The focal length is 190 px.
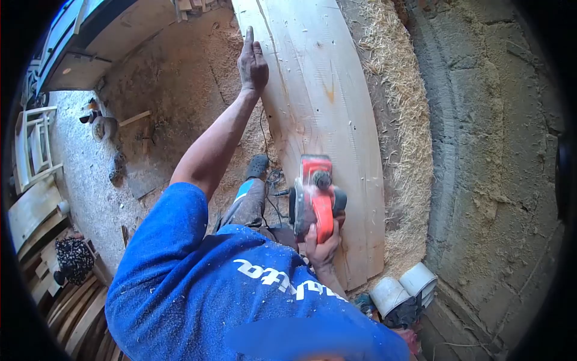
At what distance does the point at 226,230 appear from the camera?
0.534 meters

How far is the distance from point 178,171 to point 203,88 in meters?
1.097

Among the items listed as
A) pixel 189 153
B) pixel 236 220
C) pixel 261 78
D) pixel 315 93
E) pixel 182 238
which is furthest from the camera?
pixel 236 220

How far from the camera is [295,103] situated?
44.7 centimetres

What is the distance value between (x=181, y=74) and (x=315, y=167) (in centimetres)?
120.9

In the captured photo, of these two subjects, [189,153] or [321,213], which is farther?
[321,213]

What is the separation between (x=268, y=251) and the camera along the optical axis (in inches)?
12.77

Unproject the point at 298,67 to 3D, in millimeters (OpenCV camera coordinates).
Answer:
(26, -287, 417)

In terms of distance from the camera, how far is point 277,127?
1.509ft

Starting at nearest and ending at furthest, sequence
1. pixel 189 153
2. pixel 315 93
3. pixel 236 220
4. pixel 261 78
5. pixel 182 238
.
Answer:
pixel 182 238
pixel 189 153
pixel 261 78
pixel 315 93
pixel 236 220

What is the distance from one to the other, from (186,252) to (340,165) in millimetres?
445

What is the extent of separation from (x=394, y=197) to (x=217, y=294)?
0.657 meters

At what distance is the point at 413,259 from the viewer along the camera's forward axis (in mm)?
737

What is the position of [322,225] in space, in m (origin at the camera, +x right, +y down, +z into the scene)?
(0.074, 0.105, 0.387)

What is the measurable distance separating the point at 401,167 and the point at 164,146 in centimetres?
147.7

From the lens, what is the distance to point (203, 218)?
0.252 metres

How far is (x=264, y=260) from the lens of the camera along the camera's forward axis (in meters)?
0.278

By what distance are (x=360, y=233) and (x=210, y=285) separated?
0.558 meters

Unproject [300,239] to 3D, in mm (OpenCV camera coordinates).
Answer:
(34, 173, 499)

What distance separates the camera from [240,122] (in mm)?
357

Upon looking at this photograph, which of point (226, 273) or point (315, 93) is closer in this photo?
point (226, 273)

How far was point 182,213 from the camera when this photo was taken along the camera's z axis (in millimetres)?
213
